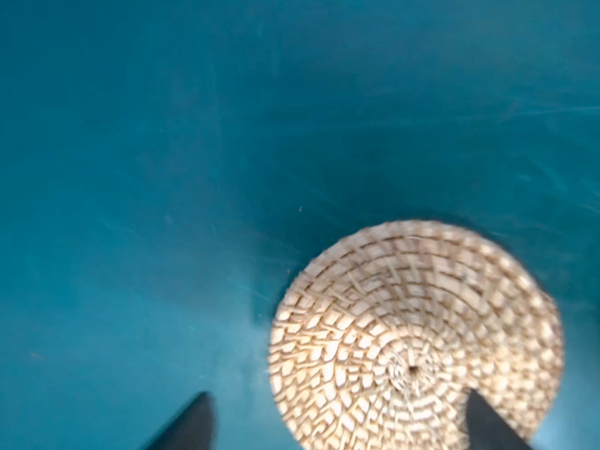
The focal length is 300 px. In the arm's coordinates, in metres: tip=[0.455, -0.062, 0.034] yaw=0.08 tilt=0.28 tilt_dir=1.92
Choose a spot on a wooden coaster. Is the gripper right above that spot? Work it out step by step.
Wooden coaster: pixel (415, 317)
Where the gripper would land: (337, 361)
Offset right in the image ≈ 0.028 m
Offset up in the image ≈ 0.018 m
Image right, in the arm's axes = (cos(yaw), sin(yaw)) = (cos(0.08), sin(0.08)) = (0.997, 0.080)
Image up, in the arm's axes = (-sin(yaw), cos(yaw)) = (-0.080, 0.997)
Move = offset right × image right + offset up × image up = 0.028 × (0.997, 0.080) + 0.018 × (-0.080, 0.997) = (0.026, 0.020) m
Target = tip + move = (0.455, -0.062) + (0.026, 0.020) = (0.481, -0.042) m
Length of the move = √(0.026² + 0.020²) = 0.033 m
Lined up (within 0.02 m)? 0.033 ≥ 0.02, so no
